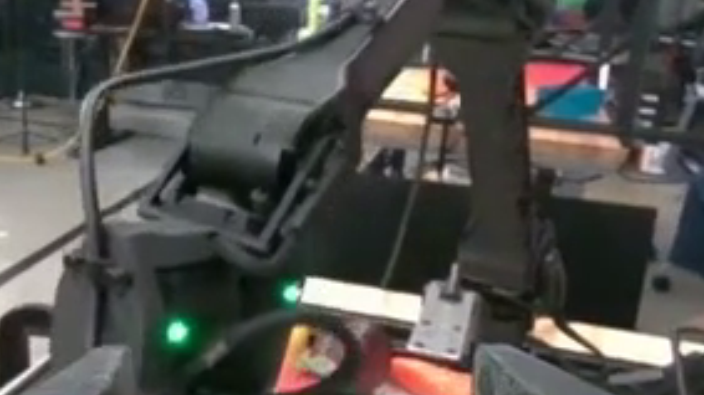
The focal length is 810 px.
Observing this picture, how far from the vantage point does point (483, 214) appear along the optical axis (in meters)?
0.721

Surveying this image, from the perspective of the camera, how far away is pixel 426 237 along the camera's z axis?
6.547 feet

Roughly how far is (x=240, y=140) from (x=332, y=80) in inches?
2.22

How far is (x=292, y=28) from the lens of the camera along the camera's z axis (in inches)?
181.00

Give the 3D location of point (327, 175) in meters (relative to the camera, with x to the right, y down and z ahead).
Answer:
(-0.014, -0.010, 0.383)

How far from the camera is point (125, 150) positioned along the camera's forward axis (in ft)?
15.827

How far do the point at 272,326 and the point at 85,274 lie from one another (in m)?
0.093

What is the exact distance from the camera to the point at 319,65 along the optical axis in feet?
1.357

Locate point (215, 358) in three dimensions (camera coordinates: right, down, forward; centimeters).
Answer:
(-6.1, 7.1, 34.8)

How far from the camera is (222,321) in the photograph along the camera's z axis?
0.348 meters

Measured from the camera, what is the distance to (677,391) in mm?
738

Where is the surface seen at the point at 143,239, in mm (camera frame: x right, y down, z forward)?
(-85, 17, 315)

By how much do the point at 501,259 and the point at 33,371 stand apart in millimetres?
427

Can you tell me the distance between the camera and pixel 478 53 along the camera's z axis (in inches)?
23.44

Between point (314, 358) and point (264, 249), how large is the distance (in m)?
0.351

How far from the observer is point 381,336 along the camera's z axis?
0.750 meters

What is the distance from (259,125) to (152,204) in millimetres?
64

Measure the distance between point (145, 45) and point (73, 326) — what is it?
461.8 centimetres
